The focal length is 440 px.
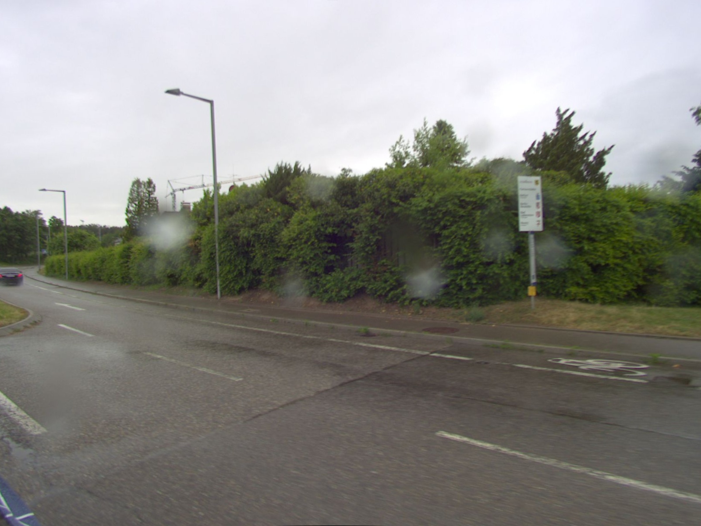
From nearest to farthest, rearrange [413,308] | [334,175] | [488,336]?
1. [488,336]
2. [413,308]
3. [334,175]

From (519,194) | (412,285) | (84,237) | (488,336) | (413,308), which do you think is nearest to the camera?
(519,194)

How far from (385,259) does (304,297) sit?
3449 mm

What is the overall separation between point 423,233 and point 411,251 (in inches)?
24.0

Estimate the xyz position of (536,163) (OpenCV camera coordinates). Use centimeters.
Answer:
(663, -346, 1582)

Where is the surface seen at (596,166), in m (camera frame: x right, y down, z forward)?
(8.93, -3.43, 16.24)

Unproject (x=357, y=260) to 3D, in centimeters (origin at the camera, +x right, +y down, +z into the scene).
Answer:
(20, -7, 1288)

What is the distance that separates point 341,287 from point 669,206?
9.46m

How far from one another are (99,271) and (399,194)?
27.6 m

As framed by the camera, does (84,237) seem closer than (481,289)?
No

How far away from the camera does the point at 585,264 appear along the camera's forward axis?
1107cm

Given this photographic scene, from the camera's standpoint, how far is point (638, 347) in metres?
6.87

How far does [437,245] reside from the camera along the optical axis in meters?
12.2

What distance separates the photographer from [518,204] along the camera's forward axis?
10.6 metres

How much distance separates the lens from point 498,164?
491 inches

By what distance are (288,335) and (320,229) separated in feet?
13.0

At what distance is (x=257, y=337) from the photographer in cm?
1680

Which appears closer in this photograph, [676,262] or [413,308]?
[413,308]

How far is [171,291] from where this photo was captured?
2267 centimetres

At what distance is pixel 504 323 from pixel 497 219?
7.89 feet

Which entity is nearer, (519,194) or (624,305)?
(519,194)

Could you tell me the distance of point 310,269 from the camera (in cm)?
1440

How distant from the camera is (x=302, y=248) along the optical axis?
14.3 meters
